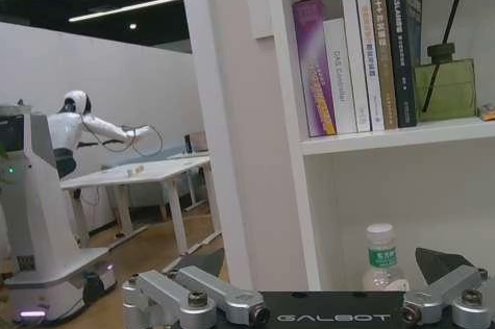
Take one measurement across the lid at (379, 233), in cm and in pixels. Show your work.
Physical size ~ 3.8 cm
Edge pixels: (367, 234), (393, 232)
Apparent size = sqrt((393 - 367)**2 + (234 - 232)**2) = 26 px
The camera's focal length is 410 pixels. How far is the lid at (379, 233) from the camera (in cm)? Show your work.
Depth = focal length * physical size / apparent size = 410 * 3.8 / 26 = 59.9 cm
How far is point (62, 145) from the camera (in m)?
2.732
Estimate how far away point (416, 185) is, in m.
0.797
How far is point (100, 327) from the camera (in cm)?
239.5
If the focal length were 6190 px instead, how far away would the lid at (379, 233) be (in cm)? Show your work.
Depth = focal length * physical size / apparent size = 6190 * 3.8 / 26 = 904.7 cm
